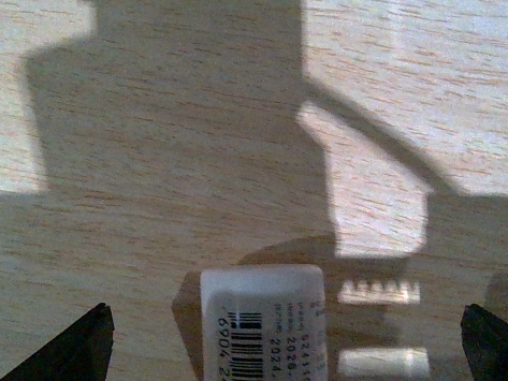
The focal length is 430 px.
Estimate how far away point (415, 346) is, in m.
0.118
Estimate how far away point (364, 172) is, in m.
0.122
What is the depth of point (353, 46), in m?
0.125
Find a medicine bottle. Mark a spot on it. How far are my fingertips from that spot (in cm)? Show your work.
Where the fingertips would meet: at (283, 321), depth ≈ 10.0 cm
Medicine bottle: at (262, 365), depth ≈ 8.9 cm
Forward = object depth − fingertip depth = 8.9 − 10.0 = -1.1 cm
Right of the fingertips ≈ -0.5 cm
Down from the fingertips ≈ 0.7 cm
Straight-line distance = √(forward² + right² + down²) = √((-1.1)² + (-0.5)² + 0.7²) = 1.4 cm
